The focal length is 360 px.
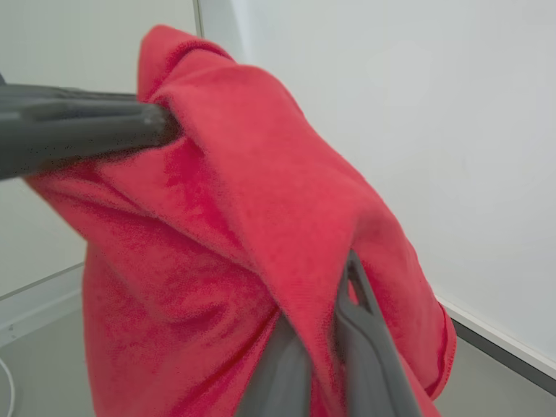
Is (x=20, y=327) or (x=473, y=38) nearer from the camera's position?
(x=473, y=38)

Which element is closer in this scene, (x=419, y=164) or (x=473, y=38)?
(x=473, y=38)

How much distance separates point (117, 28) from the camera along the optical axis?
650mm

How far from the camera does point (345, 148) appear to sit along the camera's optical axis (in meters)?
0.83

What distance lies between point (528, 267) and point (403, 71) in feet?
1.36

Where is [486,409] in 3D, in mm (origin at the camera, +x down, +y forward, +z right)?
(362, 555, 370)

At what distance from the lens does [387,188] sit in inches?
29.79

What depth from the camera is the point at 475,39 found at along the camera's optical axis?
1.684 feet

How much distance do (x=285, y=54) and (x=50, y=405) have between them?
837 mm

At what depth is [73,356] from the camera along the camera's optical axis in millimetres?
624

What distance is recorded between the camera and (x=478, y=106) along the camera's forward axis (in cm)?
53.9

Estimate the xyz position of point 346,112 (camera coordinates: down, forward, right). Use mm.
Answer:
(-214, 789, 152)

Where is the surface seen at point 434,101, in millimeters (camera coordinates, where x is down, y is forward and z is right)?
(-191, 603, 274)

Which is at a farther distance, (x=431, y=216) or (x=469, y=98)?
(x=431, y=216)

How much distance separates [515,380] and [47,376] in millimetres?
823

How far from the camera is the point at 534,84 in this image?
461 mm

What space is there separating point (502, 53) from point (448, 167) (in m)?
0.20

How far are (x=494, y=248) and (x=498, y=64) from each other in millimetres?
309

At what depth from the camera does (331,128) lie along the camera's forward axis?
843 millimetres

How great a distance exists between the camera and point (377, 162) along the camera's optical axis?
0.76 meters

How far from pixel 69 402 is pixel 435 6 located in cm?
83.2
